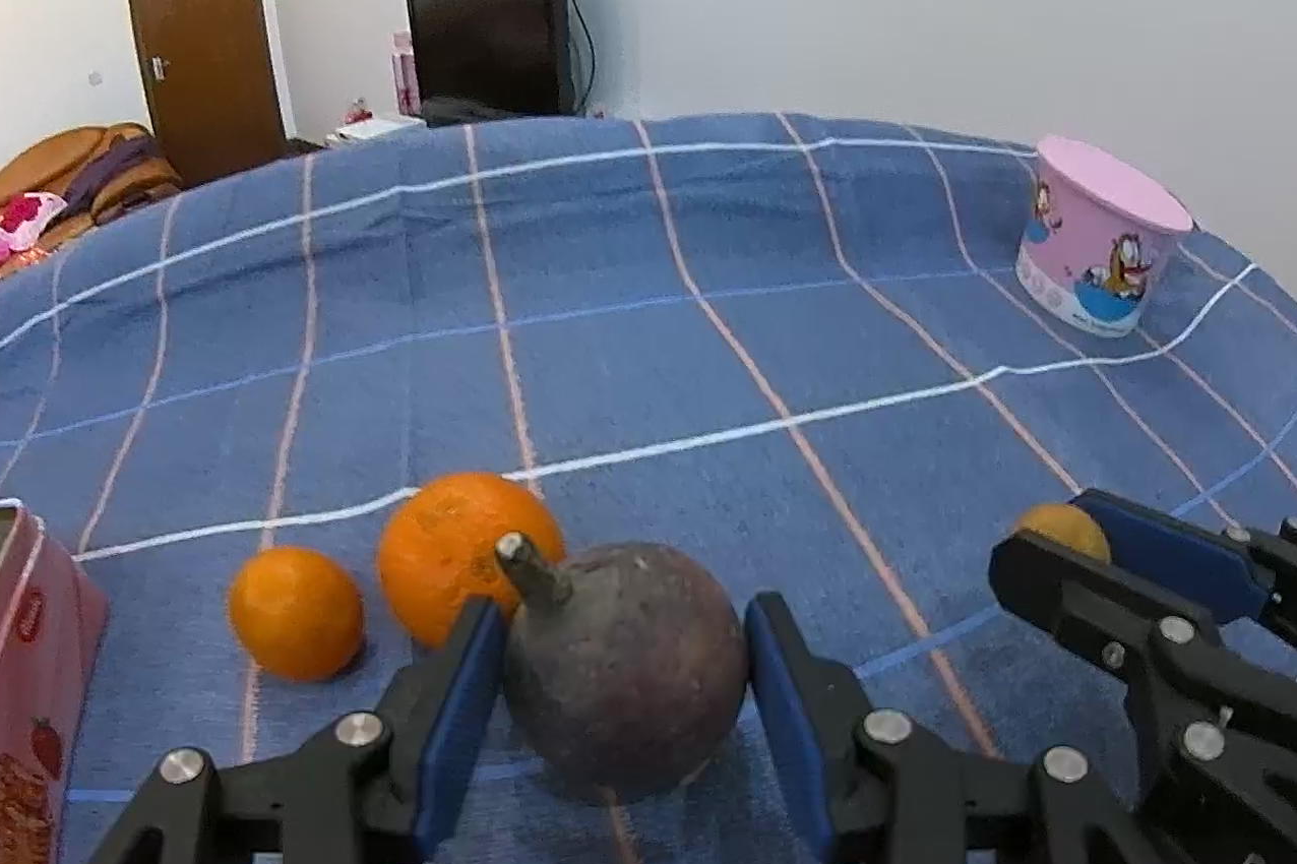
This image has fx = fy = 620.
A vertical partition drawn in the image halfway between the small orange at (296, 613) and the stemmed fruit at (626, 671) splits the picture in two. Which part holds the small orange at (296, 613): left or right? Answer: left
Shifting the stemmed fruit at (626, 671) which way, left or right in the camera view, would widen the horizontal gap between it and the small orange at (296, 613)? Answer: right
